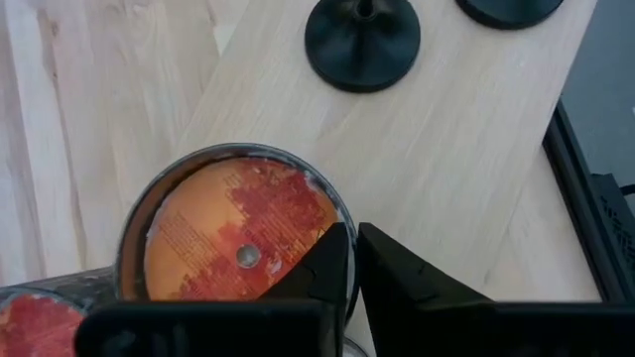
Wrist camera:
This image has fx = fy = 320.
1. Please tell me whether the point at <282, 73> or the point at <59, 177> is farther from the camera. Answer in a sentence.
The point at <59, 177> is further.
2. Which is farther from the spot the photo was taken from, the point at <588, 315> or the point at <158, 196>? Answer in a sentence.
That would be the point at <158, 196>.
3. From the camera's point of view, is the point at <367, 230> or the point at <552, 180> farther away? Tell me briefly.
Farther: the point at <552, 180>
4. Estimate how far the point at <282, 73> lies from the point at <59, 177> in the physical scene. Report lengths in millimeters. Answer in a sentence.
That's roughly 313 millimeters.
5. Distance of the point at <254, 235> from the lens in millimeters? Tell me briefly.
Estimated at 115 millimeters.
